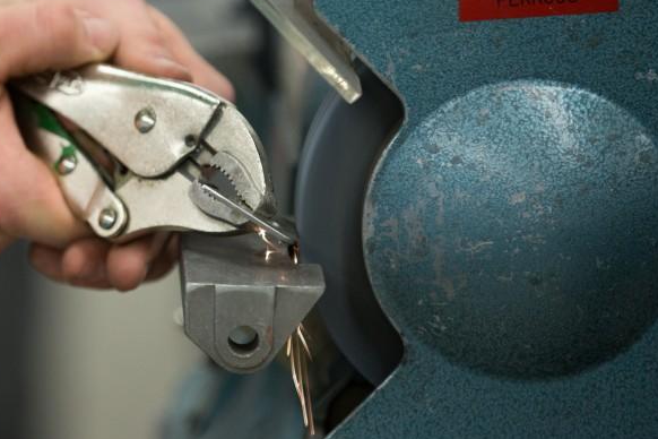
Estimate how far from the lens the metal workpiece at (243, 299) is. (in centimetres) 78.3
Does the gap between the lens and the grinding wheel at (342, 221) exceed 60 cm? yes
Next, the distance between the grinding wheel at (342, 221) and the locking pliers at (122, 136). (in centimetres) 9.3
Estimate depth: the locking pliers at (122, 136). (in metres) 0.838
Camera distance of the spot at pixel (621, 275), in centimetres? 77.3
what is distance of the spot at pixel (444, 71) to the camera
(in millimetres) 770
